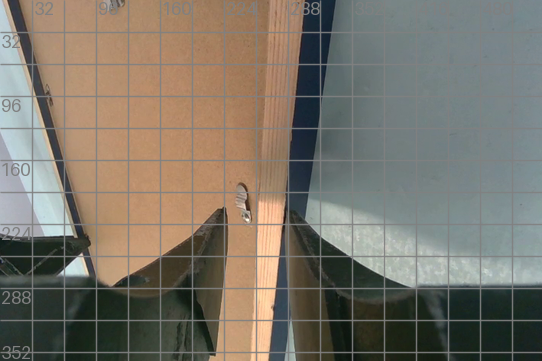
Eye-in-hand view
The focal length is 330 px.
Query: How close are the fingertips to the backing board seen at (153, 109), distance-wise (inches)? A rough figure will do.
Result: Approximately 4 in.
